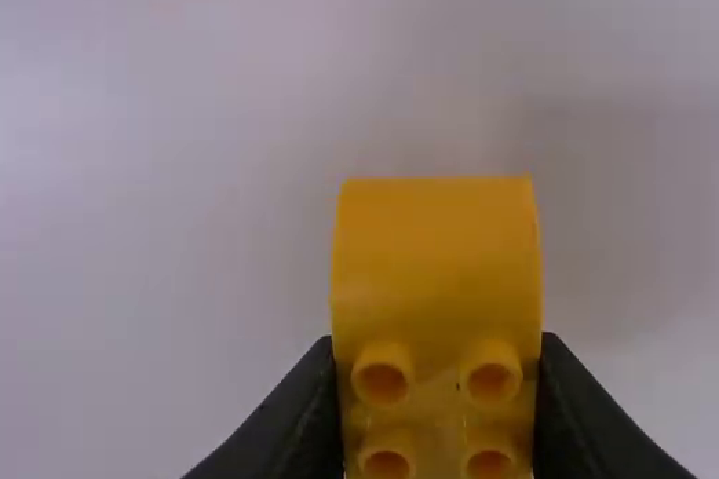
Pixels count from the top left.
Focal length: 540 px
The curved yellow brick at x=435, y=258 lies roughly 0.027 m from the fingertips.
